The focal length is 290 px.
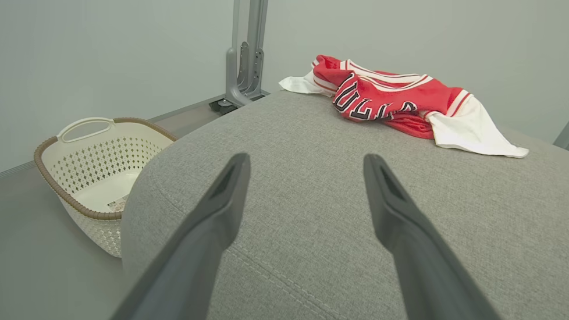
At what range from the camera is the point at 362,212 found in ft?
0.829

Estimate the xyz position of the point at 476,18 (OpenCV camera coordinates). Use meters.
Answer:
(0.446, -0.328, 0.614)

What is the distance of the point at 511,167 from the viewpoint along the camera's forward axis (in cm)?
33.0

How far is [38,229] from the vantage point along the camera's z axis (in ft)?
1.763

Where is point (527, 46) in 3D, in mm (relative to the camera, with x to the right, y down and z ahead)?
(549, -257, 590)

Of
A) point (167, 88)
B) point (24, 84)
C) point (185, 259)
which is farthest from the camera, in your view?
point (167, 88)

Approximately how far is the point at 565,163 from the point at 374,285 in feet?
1.195

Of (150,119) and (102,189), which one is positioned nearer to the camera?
(102,189)

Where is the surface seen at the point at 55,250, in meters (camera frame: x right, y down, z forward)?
(-0.406, 0.161, 0.514)

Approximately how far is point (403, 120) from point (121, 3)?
2.015ft

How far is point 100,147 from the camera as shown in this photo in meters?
0.641

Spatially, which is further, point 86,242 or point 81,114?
point 81,114

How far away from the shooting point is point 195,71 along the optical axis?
83.0cm

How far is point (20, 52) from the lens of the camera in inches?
19.71

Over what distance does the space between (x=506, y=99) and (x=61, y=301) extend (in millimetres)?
989

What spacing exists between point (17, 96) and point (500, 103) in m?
1.048

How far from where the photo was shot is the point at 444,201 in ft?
0.888

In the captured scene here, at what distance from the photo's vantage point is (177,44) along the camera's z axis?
74.1 cm

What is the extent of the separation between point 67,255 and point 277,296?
490mm

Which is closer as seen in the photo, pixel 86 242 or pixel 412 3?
pixel 86 242

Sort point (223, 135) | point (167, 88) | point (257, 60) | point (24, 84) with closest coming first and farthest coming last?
point (223, 135) → point (24, 84) → point (167, 88) → point (257, 60)

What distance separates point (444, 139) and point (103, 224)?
1.749 feet

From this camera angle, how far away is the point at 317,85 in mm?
441
